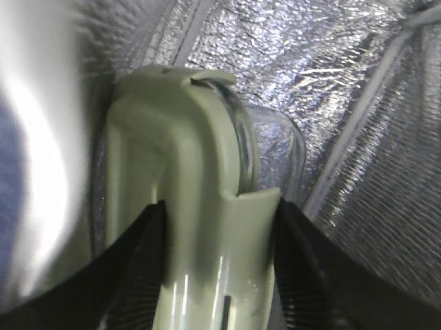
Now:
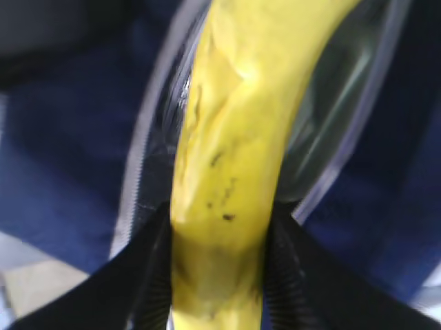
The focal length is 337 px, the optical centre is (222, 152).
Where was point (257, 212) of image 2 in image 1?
moved
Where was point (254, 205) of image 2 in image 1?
moved
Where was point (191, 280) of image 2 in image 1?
moved
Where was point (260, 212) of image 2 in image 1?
moved
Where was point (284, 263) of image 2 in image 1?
on the gripper
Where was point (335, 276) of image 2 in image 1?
on the gripper
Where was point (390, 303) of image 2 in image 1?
on the gripper
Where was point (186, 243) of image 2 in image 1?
moved
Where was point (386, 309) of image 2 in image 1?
on the gripper
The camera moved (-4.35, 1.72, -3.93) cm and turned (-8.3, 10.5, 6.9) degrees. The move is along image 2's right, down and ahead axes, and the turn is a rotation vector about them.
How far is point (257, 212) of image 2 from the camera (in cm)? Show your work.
Match in image 1: it moved, so can't triangulate
Depth by eye ≈ 9.6 cm
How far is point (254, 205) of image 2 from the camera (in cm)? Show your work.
Match in image 1: it moved, so can't triangulate
Depth by eye ≈ 9.5 cm
